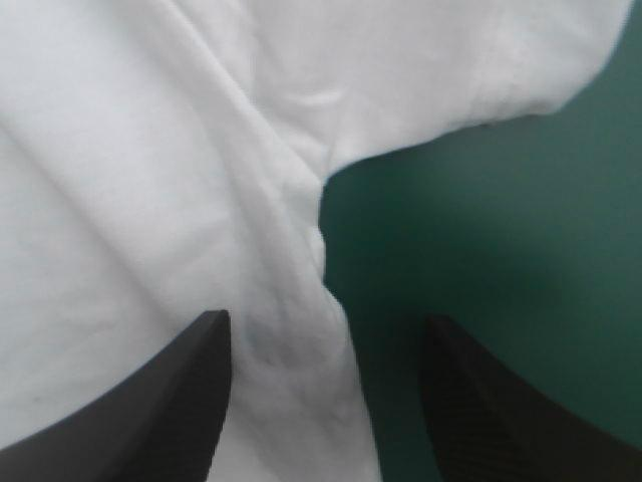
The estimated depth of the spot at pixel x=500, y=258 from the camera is 12.6 cm.
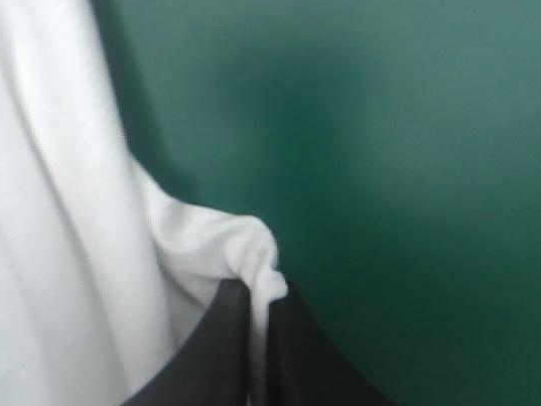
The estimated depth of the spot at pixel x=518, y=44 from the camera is 10.8 cm.
